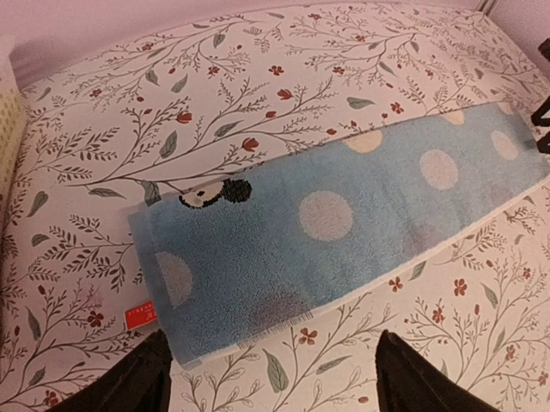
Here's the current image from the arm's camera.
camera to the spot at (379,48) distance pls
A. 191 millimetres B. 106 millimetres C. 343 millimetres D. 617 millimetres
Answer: C.
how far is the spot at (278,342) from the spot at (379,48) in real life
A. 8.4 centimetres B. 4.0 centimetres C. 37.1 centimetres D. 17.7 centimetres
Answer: C.
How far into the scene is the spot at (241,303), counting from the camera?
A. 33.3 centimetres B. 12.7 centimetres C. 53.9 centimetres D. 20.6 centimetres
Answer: D.
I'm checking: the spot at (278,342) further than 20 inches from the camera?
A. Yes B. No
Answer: B.
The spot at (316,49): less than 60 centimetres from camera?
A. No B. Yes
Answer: B.
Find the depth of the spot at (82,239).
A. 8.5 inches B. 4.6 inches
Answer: A.
